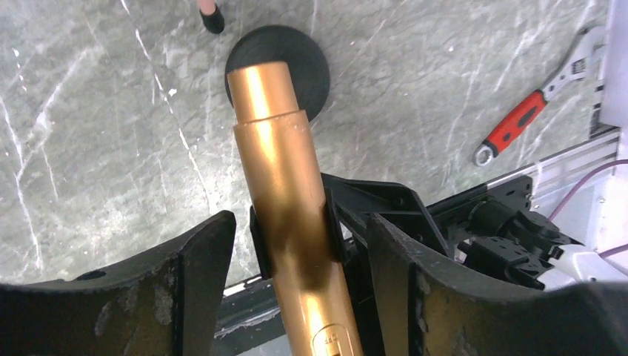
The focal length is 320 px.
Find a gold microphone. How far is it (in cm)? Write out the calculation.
Location: (273, 135)
Endpoints: (258, 222), (324, 206)
Apparent span = √((324 - 258)² + (222 - 206)²) = 68 px
Actual span ≈ 2.9 cm
Depth = focal length × actual span / apparent span = 320 × 2.9 / 68 = 13.6 cm
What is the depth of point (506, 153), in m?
0.488
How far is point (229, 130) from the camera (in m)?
0.357
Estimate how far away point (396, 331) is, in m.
0.097
